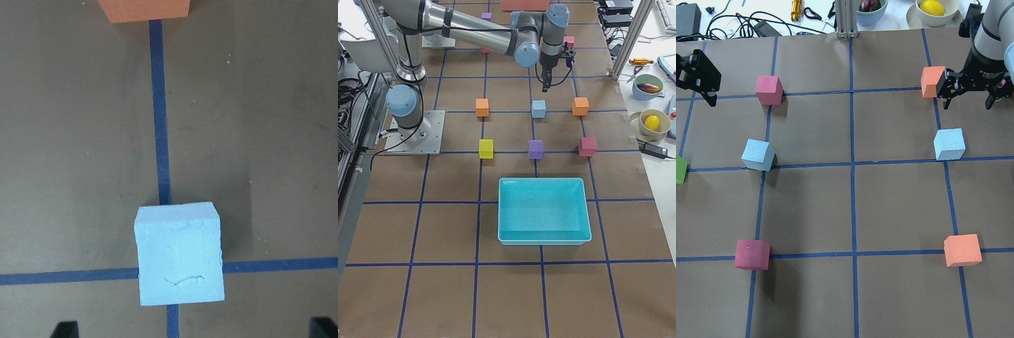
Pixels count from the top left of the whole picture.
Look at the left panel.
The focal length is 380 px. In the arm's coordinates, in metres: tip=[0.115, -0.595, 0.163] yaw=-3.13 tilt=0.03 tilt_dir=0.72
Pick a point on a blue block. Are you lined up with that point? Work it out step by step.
Blue block: pixel (178, 252)
Spot straight below the gripper: (185, 259)
Error right in the image ≈ -0.004 m
Error up in the image ≈ 0.004 m
Image right, in the arm's axes = (cos(yaw), sin(yaw)) = (cos(-3.13), sin(-3.13)) = (-1.000, -0.012)
Image up, in the arm's axes = (-sin(yaw), cos(yaw)) = (0.012, -1.000)
Move = error right · image right + error up · image up = -0.004 · (-1.000, -0.012) + 0.004 · (0.012, -1.000) = (0.004, -0.004) m
New position = tip + move = (0.115, -0.595) + (0.004, -0.004) = (0.119, -0.599) m
Length of the move = √(0.004² + (-0.004)²) = 0.006 m
Lined up (within 0.02 m)? 0.006 < 0.02, so yes
